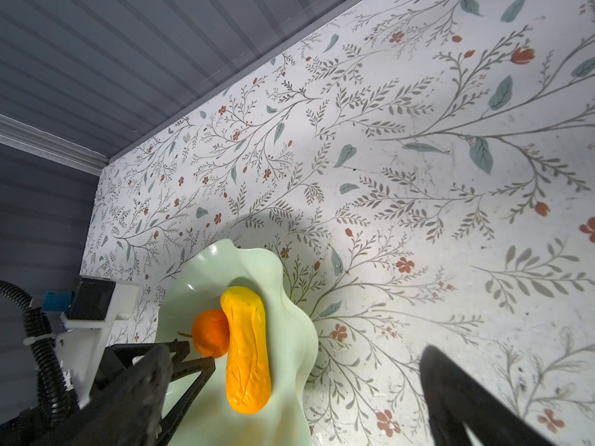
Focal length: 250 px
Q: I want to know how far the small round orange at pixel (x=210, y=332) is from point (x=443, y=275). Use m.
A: About 0.246 metres.
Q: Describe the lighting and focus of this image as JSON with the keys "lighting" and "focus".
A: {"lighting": "bright, fairly even, with soft shadows", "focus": "mostly sharp, with blurry dark shapes near the bottom edge"}
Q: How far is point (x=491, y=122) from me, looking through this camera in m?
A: About 0.221 metres.
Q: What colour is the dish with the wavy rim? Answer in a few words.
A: Pale green
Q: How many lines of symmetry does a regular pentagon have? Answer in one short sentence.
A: A regular pentagon has five lines of symmetry.
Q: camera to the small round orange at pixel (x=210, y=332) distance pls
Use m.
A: About 0.285 metres.
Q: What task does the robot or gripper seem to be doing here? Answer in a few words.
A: Picking up or placing toy-like produce
